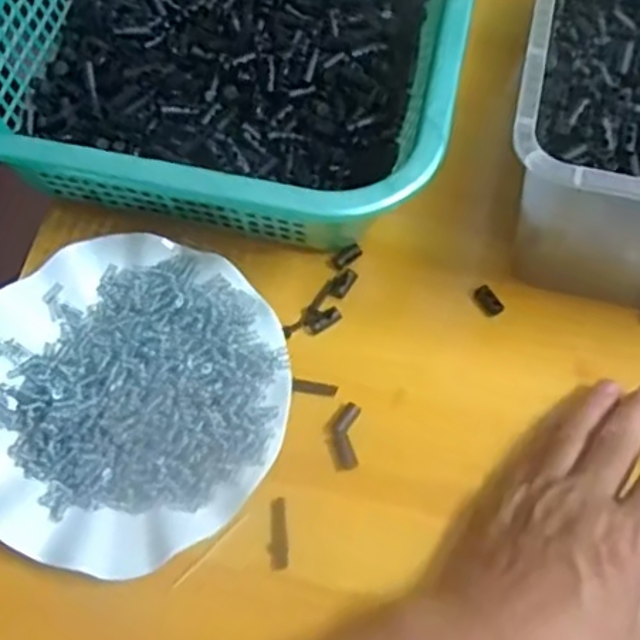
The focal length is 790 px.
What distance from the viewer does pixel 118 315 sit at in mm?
458

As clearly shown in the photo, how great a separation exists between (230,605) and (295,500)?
0.061 metres

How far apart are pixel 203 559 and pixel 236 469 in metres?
0.050

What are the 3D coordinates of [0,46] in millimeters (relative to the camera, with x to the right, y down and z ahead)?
(-202, -172, 475)

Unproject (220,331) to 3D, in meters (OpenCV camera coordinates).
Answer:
(-0.056, 0.006, 0.449)

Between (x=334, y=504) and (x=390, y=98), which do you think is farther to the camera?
(x=390, y=98)

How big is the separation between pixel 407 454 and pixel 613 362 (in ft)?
0.430

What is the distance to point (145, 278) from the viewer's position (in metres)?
0.462

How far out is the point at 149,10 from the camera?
0.507 meters

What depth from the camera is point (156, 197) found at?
18.17 inches

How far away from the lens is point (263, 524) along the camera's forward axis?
42.8cm

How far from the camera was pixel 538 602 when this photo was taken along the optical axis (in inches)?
14.37

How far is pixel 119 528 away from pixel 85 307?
13.3 centimetres

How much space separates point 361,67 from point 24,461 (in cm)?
30.7

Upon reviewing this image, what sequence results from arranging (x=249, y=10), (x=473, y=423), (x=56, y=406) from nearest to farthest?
(x=56, y=406) → (x=473, y=423) → (x=249, y=10)

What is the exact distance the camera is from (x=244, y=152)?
1.508 feet

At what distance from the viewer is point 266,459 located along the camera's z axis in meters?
0.418

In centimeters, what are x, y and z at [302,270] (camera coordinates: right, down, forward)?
(-1.1, -3.1, 49.2)

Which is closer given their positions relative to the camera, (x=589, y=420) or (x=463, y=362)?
(x=589, y=420)

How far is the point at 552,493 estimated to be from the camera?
1.298ft

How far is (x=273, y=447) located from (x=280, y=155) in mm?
172

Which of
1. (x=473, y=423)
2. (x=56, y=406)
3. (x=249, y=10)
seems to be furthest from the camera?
(x=249, y=10)
